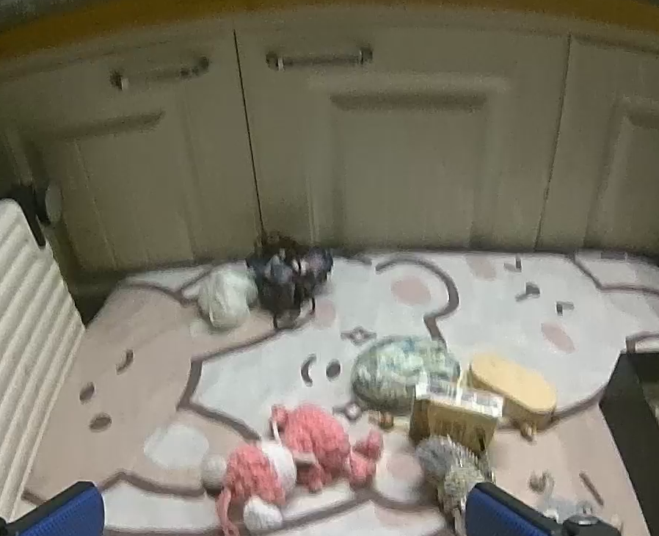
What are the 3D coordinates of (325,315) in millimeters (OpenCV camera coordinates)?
(-4, 52, 599)

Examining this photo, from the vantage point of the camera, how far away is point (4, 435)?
0.43 metres

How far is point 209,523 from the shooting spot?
0.39 meters

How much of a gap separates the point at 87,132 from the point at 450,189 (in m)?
0.42

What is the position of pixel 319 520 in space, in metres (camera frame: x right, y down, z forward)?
(-0.006, 0.195, 0.394)

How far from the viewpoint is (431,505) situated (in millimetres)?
401

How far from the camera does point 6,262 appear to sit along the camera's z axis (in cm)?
45.7

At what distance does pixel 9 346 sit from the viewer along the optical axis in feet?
1.49

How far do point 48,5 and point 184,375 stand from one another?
0.41 m

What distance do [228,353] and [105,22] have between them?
0.37 meters

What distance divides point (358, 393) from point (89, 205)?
1.313 ft

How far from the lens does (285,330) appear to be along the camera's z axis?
0.58 meters

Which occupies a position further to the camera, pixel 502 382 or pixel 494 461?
pixel 502 382

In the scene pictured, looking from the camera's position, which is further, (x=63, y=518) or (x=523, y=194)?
(x=523, y=194)

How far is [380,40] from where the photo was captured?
20.88 inches

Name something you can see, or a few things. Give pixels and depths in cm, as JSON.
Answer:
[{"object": "pink crocheted doll", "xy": [286, 468], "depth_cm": 40.0}, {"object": "cartoon-print mat", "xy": [506, 302], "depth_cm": 60.9}]

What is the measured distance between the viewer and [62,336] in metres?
0.56

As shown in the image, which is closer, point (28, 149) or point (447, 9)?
point (447, 9)
